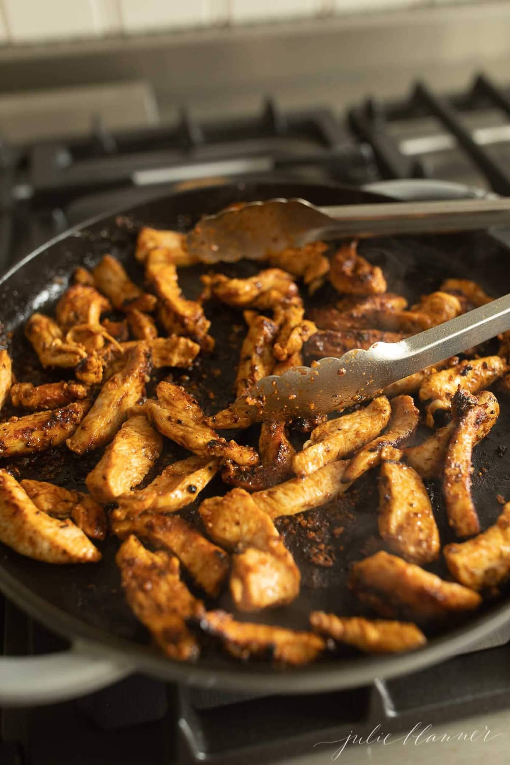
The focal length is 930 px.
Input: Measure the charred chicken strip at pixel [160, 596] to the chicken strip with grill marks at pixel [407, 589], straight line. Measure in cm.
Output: 10.4 cm
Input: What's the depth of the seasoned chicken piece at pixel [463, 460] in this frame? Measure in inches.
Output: 17.2 in
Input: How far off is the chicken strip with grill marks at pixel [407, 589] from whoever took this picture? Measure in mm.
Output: 385 mm
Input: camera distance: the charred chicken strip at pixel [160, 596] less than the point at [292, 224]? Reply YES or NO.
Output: YES
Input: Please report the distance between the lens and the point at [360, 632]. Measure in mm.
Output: 376 mm
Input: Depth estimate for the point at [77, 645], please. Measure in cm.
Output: 36.7 cm
